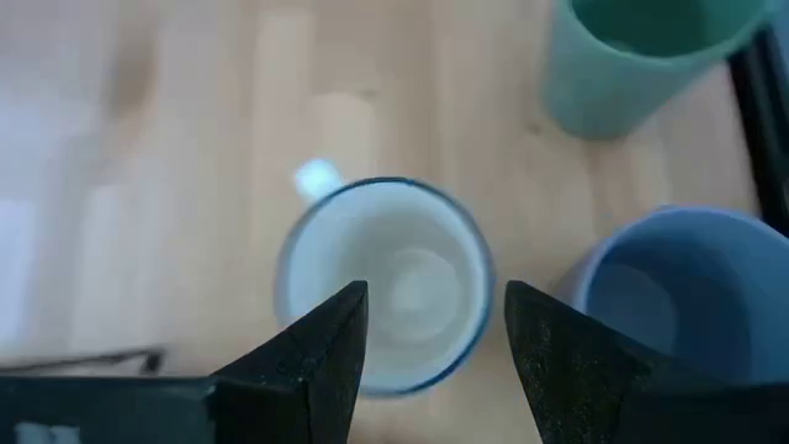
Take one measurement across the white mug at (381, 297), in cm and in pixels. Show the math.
Physical span ≈ 9.1 cm
Edges: (362, 393), (406, 179)
Span in the image = √((406 - 362)² + (393 - 179)²) = 218 px
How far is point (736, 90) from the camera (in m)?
0.26
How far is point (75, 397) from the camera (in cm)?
3.5
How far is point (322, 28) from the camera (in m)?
0.33
